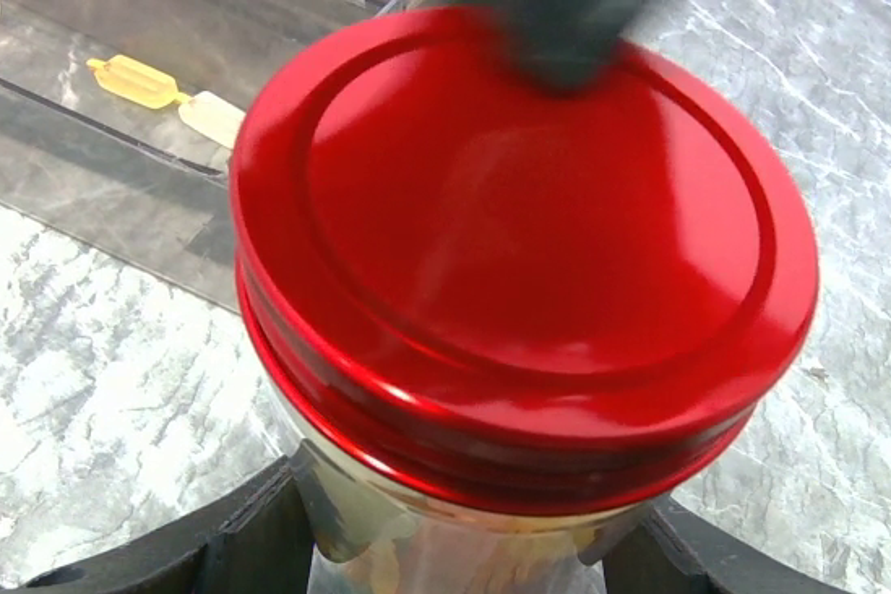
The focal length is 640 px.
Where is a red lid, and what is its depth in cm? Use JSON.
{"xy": [531, 299], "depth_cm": 6.1}
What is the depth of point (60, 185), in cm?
21.0
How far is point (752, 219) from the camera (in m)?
0.069
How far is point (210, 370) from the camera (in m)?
0.184
